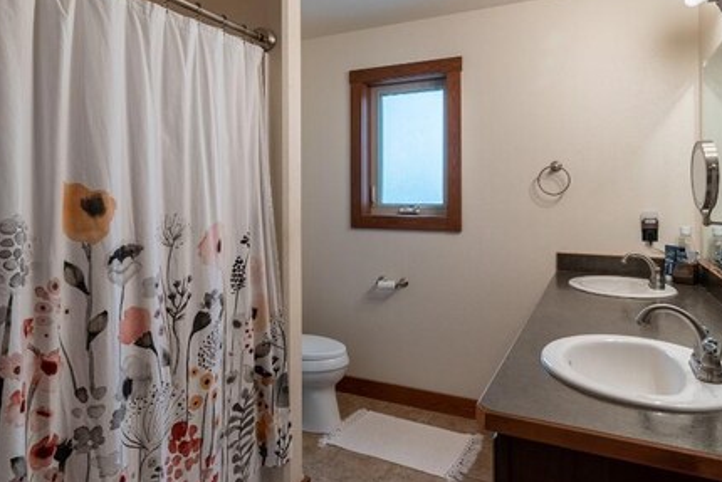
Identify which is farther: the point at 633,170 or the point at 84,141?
the point at 633,170

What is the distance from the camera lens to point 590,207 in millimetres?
2220

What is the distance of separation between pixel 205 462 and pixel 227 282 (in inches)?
21.3

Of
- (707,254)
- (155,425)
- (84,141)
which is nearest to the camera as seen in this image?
(84,141)

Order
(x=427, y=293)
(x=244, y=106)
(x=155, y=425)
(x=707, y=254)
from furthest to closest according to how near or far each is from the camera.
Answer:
(x=427, y=293), (x=707, y=254), (x=244, y=106), (x=155, y=425)

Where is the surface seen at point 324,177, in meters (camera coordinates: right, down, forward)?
(-0.23, -0.41, 2.82)

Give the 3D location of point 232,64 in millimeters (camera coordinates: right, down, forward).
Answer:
(-430, -591, 1443)

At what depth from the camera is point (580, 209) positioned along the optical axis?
224cm

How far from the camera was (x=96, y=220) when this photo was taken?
1056 millimetres

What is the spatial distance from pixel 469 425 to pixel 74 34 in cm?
242

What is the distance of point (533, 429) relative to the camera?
86 cm

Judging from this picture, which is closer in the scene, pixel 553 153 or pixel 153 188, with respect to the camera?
pixel 153 188

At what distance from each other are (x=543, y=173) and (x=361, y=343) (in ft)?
4.72

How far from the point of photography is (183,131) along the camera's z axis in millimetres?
1273

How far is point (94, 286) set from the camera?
3.48 feet

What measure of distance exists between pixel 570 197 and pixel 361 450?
1609 millimetres

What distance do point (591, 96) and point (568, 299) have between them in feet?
3.52

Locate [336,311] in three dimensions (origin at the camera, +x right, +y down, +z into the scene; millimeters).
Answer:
(-156, 433, 2862)

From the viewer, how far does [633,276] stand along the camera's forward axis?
2145 millimetres

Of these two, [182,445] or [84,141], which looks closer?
[84,141]

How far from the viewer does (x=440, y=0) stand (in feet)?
7.28

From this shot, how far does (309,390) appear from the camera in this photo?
2.37 metres

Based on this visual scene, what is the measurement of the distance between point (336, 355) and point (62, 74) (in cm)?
171
